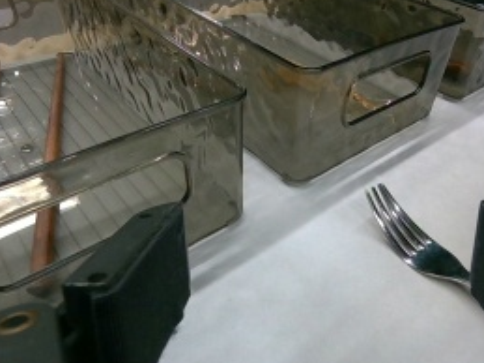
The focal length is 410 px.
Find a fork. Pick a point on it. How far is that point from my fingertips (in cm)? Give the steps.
Where the fingertips would meet: at (333, 223), depth ≈ 11.4 cm
Fork: at (423, 255), depth ≈ 21.2 cm
Forward = object depth - fingertip depth = 21.2 - 11.4 = 9.8 cm
Right of the fingertips ≈ 5.5 cm
Down from the fingertips ≈ 2.3 cm
Distance = √(forward² + right² + down²) = √(9.8² + 5.5² + 2.3²) = 11.5 cm
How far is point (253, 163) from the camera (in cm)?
26.3
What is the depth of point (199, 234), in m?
0.20
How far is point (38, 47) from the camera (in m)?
0.34
